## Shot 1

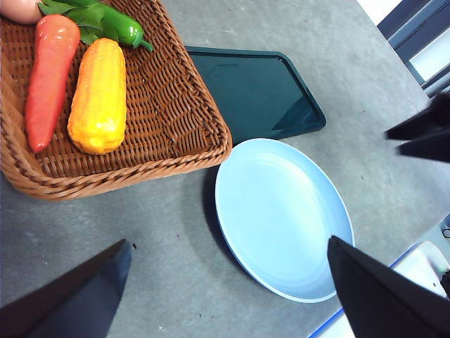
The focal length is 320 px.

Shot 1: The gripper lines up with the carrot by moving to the left.
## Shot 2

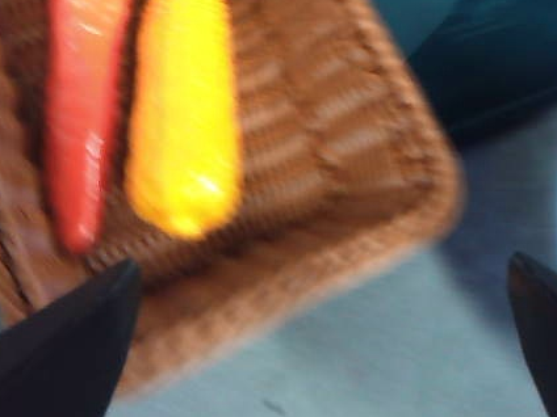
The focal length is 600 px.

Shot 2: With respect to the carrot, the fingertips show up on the right side of the frame.
